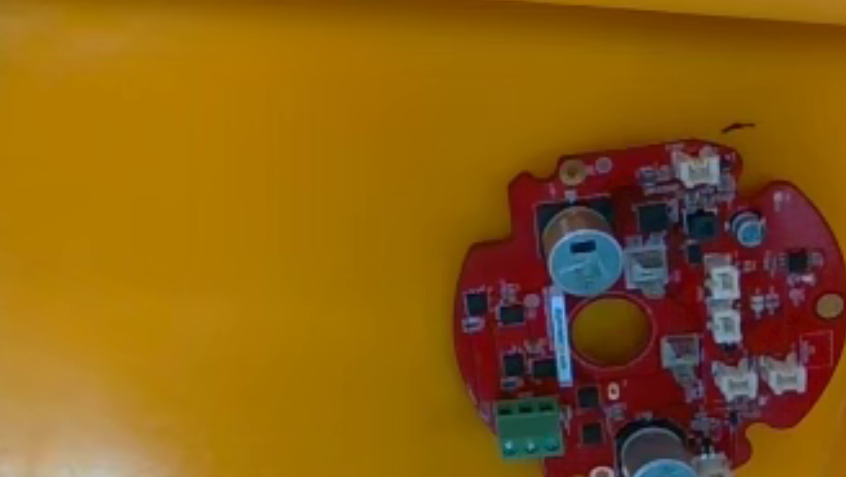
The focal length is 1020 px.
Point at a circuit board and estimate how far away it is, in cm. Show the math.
Position in the image: (733, 313)
Endpoints: (494, 241), (815, 401)
Size in pixels = sqrt((815 - 494)^2 + (401 - 241)^2) = 359 px
True size ≈ 8.6 cm
Depth = focal length * true size / size in pixels = 1020 * 8.6 / 359 = 24.4 cm
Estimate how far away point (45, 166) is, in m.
0.236
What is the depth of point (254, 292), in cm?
24.8
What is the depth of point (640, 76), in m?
0.230
